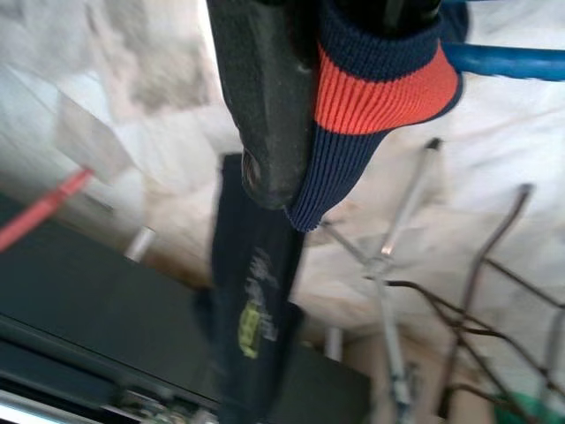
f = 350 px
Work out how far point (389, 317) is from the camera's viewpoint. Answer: Depth: 0.781 m.
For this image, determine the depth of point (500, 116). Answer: Roughly 0.854 m from the viewpoint.
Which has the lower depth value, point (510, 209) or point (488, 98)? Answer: Point (488, 98) is closer.
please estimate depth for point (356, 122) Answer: I'd say 0.065 m.
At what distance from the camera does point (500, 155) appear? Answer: 0.917 m.
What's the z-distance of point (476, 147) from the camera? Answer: 0.911 m from the camera.
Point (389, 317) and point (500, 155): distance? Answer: Looks like 0.523 m.
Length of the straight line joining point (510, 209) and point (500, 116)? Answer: About 0.315 m, straight-line.
